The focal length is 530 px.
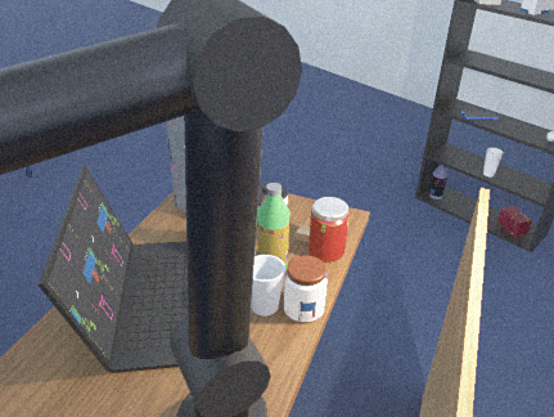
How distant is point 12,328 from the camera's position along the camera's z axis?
6.078 ft

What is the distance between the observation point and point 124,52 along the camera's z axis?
1.481 ft

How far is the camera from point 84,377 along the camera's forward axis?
35.66 inches

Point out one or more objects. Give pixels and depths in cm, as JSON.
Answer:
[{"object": "laptop", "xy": [115, 285], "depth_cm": 102.6}, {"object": "bottle", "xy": [273, 224], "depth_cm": 105.0}, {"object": "cup", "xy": [270, 288], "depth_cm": 97.8}, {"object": "jar", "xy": [305, 288], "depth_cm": 96.1}]

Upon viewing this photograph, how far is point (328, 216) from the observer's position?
1094 millimetres

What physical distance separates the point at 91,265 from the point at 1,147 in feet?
1.85

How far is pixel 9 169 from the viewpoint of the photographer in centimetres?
44.7

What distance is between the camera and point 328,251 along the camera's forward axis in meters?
1.14

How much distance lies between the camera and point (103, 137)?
18.36 inches

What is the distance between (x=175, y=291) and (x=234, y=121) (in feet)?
2.12

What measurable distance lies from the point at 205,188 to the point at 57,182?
91.12 inches

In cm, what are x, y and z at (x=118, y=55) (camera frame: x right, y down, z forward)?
(-13.1, -12.7, 44.9)

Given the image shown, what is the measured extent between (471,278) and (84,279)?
0.68 m

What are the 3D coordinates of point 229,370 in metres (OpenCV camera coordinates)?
(-0.060, 0.204, 0.670)

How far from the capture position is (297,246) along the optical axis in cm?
120.8
